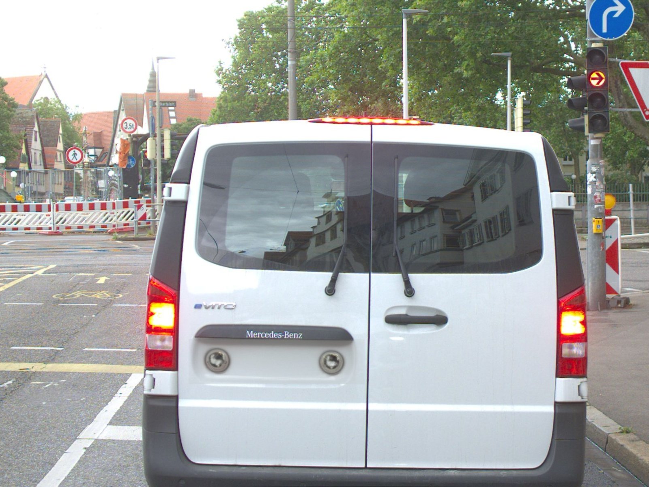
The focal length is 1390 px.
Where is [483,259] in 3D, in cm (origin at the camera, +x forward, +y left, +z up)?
(550, -63, -6)

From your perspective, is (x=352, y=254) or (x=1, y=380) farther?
(x=1, y=380)

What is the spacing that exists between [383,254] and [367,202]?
0.72ft

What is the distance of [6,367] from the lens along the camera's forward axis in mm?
12107

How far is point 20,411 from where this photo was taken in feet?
32.7

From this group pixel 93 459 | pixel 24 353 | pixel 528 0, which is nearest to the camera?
pixel 93 459

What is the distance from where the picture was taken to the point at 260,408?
17.9 feet

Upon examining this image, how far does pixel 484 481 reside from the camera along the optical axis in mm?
5467

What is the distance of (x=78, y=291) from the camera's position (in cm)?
2014

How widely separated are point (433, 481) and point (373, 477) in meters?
0.23

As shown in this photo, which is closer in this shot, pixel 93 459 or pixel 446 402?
pixel 446 402

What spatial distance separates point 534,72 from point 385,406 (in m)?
44.2

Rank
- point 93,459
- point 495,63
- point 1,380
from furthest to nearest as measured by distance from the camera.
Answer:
point 495,63
point 1,380
point 93,459

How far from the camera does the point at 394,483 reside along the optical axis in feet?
17.9

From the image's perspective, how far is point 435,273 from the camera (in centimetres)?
539

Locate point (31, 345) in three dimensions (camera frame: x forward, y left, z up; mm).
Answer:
(13653, 2867, -997)

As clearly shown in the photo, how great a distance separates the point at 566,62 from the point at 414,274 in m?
44.3

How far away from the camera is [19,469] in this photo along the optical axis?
26.1 feet

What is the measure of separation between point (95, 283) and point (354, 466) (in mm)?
16502

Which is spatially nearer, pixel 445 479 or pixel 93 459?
pixel 445 479

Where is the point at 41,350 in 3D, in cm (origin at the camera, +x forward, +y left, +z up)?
(1326, 269, -101)

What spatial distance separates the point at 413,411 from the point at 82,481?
280 cm

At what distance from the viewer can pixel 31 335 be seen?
48.0ft
